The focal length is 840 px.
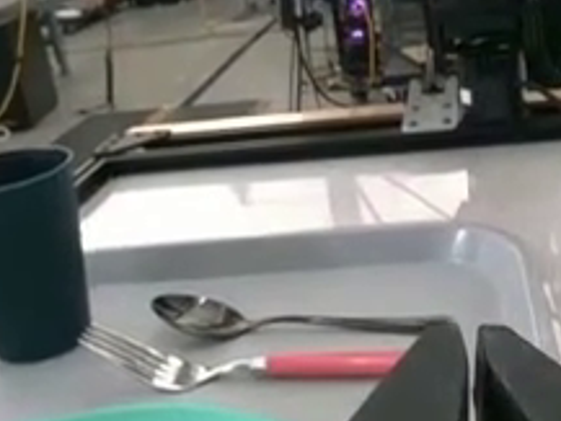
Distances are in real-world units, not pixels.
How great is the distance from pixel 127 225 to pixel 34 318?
180 mm

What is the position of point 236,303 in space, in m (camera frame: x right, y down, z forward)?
(-0.023, 0.053, 0.488)

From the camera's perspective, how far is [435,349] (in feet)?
0.31

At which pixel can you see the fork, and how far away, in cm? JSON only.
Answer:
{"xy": [236, 362], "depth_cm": 41.8}

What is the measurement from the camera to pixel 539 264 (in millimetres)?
494

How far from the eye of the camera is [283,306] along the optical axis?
0.47 metres

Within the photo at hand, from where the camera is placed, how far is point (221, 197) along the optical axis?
0.67 m

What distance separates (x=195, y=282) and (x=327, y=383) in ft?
0.48

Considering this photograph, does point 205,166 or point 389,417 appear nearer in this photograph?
point 389,417

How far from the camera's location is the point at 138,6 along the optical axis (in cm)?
482.9

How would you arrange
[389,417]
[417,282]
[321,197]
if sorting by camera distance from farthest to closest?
[321,197] → [417,282] → [389,417]

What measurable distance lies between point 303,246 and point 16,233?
0.16m

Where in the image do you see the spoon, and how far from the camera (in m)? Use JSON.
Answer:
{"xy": [262, 316], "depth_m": 0.471}

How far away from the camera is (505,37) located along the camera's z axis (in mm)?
672

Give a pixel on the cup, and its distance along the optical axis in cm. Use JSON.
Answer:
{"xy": [3, 249], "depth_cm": 45.5}

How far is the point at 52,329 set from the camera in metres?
0.48

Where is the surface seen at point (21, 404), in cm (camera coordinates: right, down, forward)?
(-12.8, 9.8, 44.2)

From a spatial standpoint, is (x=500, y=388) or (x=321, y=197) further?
(x=321, y=197)

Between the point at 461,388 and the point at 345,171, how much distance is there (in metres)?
0.60

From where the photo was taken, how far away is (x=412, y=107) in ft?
2.40
